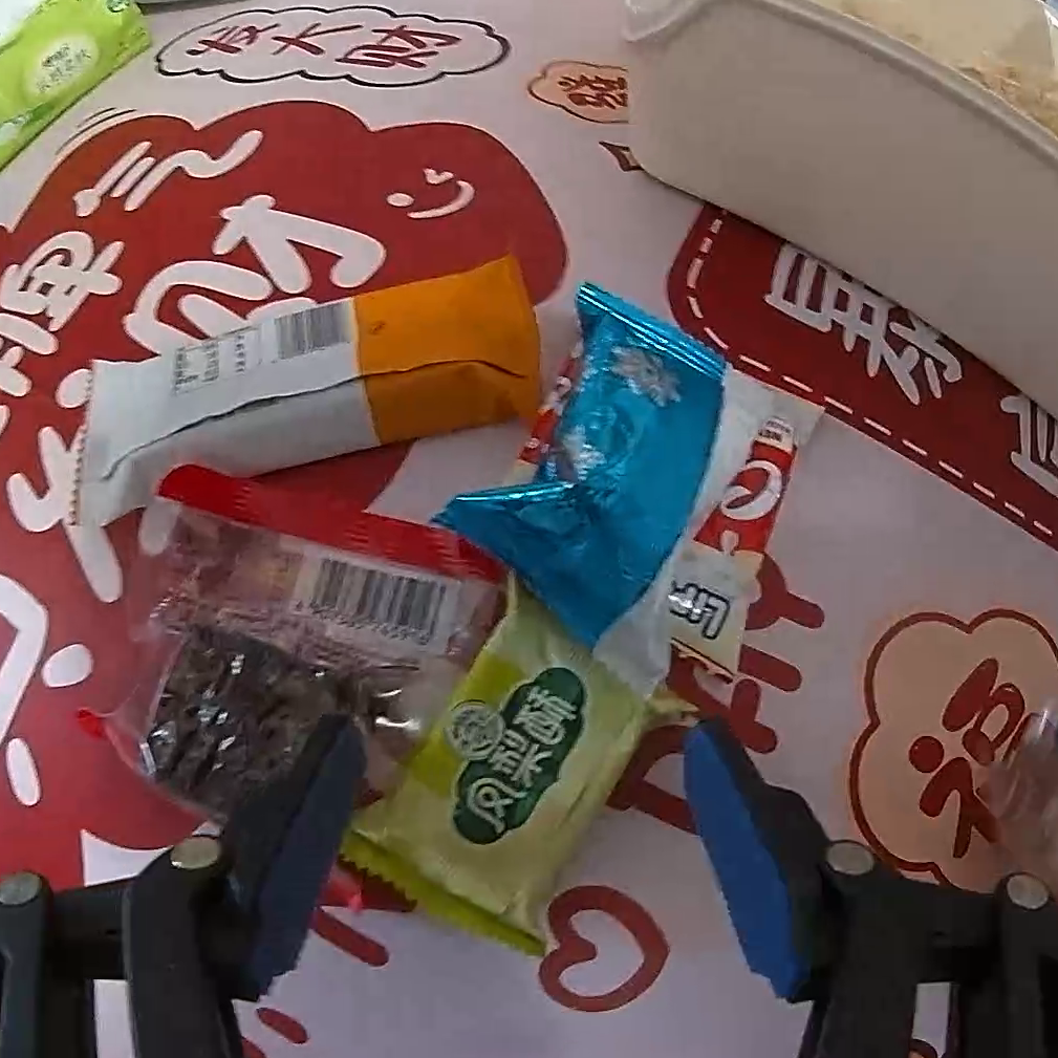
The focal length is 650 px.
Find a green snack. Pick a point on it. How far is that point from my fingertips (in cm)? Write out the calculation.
Where the fingertips would meet: pixel (513, 734), depth ≈ 13.1 cm
Green snack: pixel (498, 795), depth ≈ 11.7 cm
Forward = object depth - fingertip depth = 11.7 - 13.1 = -1.4 cm
Right of the fingertips ≈ -0.3 cm
Down from the fingertips ≈ 0.9 cm
Distance = √(forward² + right² + down²) = √((-1.4)² + (-0.3)² + 0.9²) = 1.7 cm
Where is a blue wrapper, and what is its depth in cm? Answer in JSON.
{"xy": [598, 524], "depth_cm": 10.6}
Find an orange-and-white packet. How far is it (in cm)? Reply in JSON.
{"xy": [440, 354], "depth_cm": 14.4}
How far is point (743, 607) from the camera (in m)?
0.131
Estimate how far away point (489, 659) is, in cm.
12.6
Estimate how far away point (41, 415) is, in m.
0.165
